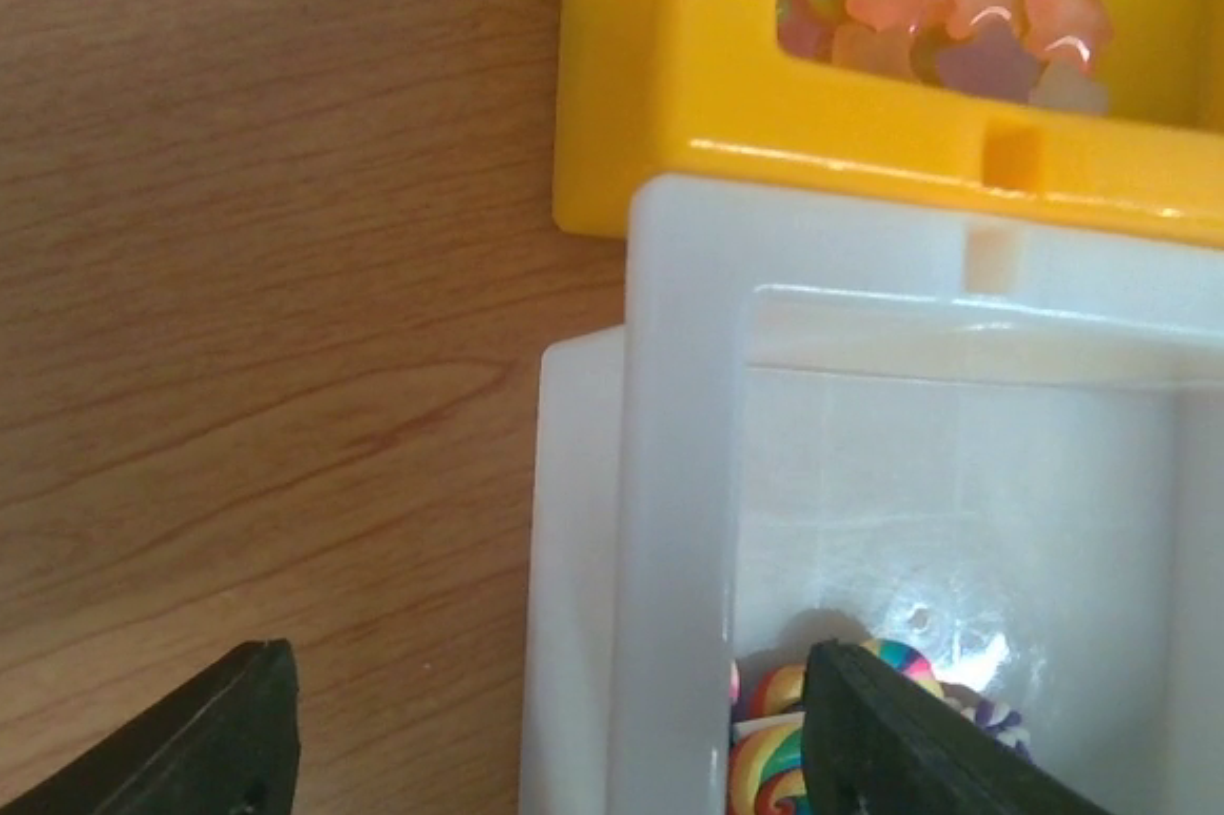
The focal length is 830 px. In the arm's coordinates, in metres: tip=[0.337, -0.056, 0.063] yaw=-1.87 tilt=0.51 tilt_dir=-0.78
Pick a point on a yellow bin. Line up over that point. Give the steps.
Yellow bin: pixel (679, 83)
Going straight down, the gripper lands at: (554, 694)
Gap right in the picture: about 0.003 m
Gap up in the picture: about 0.061 m
Picture right, in the arm's axes = (cos(yaw), sin(yaw)) = (cos(-1.87), sin(-1.87)) = (-0.295, -0.956)
Picture up, in the arm's axes = (-sin(yaw), cos(yaw)) = (0.956, -0.295)
Move = gap right * picture right + gap up * picture up = 0.003 * (-0.295, -0.956) + 0.061 * (0.956, -0.295) = (0.057, -0.021) m
New position = tip + move = (0.337, -0.056) + (0.057, -0.021) = (0.394, -0.077) m
Length of the move = sqrt(0.057^2 + (-0.021)^2) = 0.061 m
Already lined up (within 0.02 m)? 0.061 >= 0.02, so no
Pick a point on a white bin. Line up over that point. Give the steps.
White bin: pixel (938, 430)
Going straight down, the gripper lands at: (554, 694)
Gap right in the picture: about 0.091 m
Gap up in the picture: about 0.029 m
Picture right, in the arm's axes = (cos(yaw), sin(yaw)) = (cos(-1.87), sin(-1.87)) = (-0.295, -0.956)
Picture up, in the arm's axes = (-sin(yaw), cos(yaw)) = (0.956, -0.295)
Move = gap right * picture right + gap up * picture up = 0.091 * (-0.295, -0.956) + 0.029 * (0.956, -0.295) = (0.001, -0.096) m
New position = tip + move = (0.337, -0.056) + (0.001, -0.096) = (0.338, -0.152) m
Length of the move = sqrt(0.001^2 + (-0.096)^2) = 0.096 m
Already lined up (within 0.02 m)? 0.096 >= 0.02, so no
